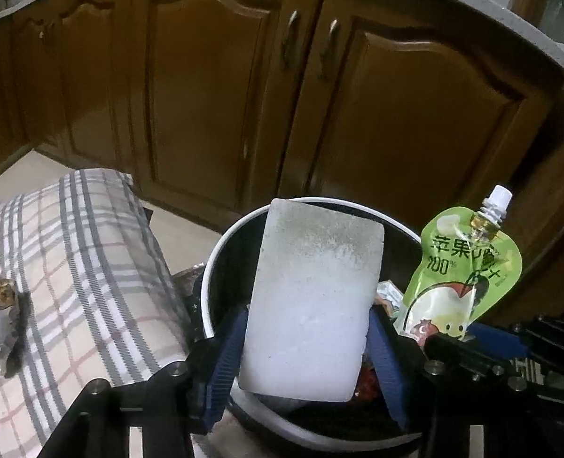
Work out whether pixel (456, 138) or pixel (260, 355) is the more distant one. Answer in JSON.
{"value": "pixel (456, 138)"}
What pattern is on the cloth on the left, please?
A plaid check pattern
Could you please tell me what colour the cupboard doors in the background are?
The cupboard doors are dark brown.
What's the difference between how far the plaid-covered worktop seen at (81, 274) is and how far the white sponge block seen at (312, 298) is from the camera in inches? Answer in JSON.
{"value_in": 2.1}
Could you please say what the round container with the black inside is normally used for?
It is normally used for holding rubbish or other items.
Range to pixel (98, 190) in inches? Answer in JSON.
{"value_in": 10.1}
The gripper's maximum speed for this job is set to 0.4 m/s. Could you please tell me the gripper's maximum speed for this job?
0.4 m/s
